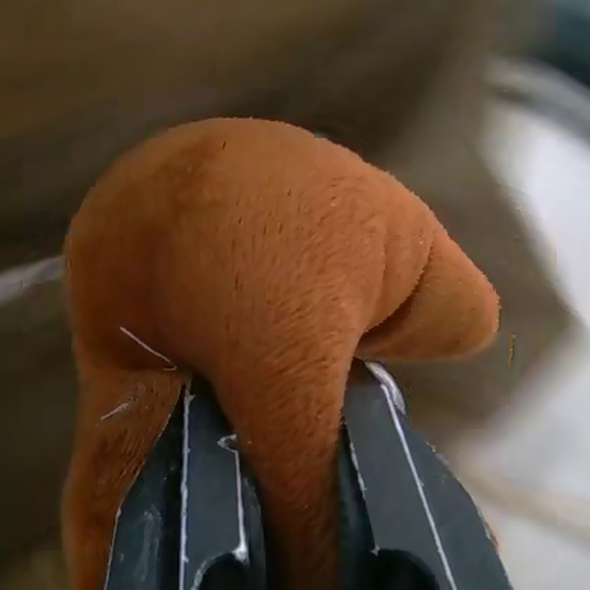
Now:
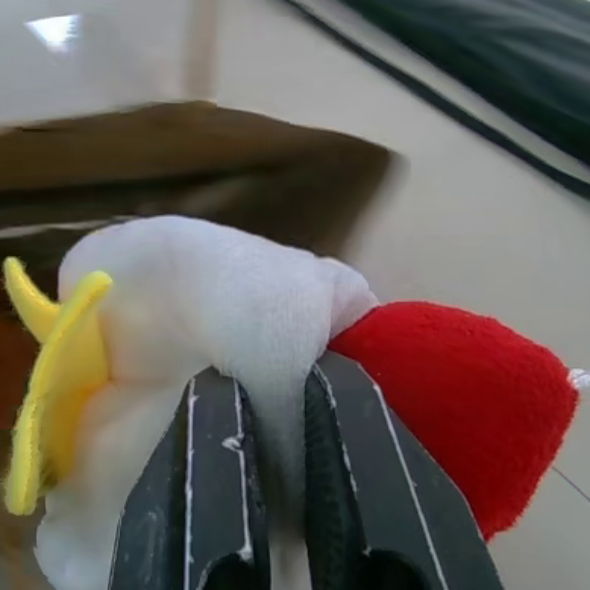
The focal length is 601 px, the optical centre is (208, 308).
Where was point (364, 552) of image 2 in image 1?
on the gripper
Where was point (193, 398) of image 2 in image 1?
on the gripper
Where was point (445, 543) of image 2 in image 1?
on the gripper
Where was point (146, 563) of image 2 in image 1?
on the gripper
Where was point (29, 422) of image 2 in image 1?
moved
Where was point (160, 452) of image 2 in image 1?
on the gripper
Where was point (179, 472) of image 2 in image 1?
on the gripper
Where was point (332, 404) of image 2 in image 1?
on the gripper
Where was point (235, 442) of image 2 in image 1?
on the gripper
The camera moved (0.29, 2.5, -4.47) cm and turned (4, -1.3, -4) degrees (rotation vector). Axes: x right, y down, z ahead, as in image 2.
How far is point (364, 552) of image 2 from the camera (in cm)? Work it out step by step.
In image 1: it moves with the camera, so can't triangulate
Depth ≈ 5.9 cm
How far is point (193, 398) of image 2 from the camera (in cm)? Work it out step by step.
In image 1: it moves with the camera, so can't triangulate
Depth ≈ 8.0 cm
